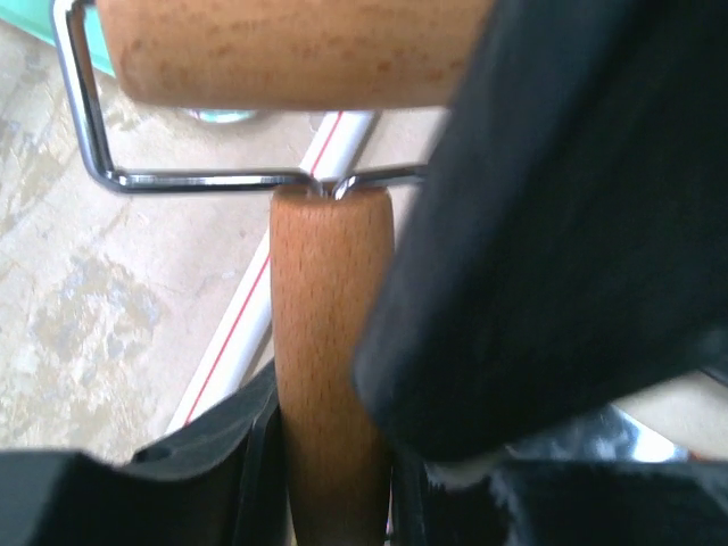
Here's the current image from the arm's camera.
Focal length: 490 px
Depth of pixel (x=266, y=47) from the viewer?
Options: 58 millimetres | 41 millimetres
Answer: 58 millimetres
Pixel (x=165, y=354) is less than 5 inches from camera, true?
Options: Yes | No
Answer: No
